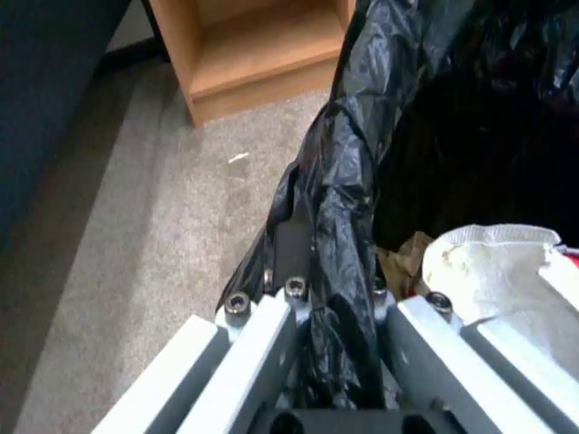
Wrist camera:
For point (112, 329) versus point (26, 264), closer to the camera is point (112, 329).
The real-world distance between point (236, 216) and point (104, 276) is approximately 25.8 centimetres.
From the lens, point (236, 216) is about 55.3 centimetres away.
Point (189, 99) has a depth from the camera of 69.4 centimetres.
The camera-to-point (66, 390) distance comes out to 44.2 centimetres.
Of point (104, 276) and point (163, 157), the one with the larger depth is point (163, 157).
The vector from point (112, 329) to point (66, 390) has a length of 8.4 centimetres.
